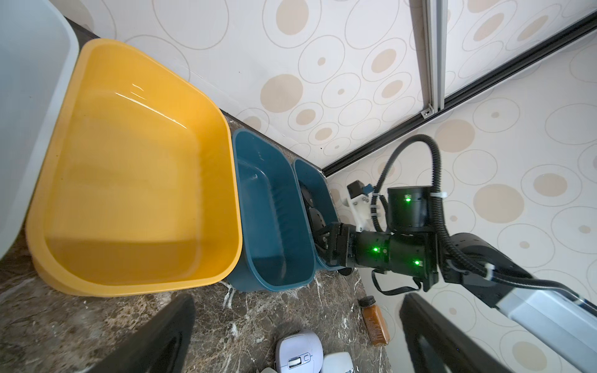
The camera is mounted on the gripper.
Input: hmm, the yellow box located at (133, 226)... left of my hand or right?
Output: left
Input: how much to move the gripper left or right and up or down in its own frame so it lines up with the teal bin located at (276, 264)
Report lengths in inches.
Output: left 1.3 inches / down 7.8 inches
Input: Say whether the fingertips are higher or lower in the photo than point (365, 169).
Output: lower
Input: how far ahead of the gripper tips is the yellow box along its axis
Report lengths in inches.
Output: roughly 4.5 inches
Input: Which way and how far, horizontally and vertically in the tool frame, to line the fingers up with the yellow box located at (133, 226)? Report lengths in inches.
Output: left 6.7 inches / down 1.8 inches
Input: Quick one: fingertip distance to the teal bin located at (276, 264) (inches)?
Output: roughly 11.5 inches
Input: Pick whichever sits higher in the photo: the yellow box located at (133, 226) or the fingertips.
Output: the yellow box located at (133, 226)
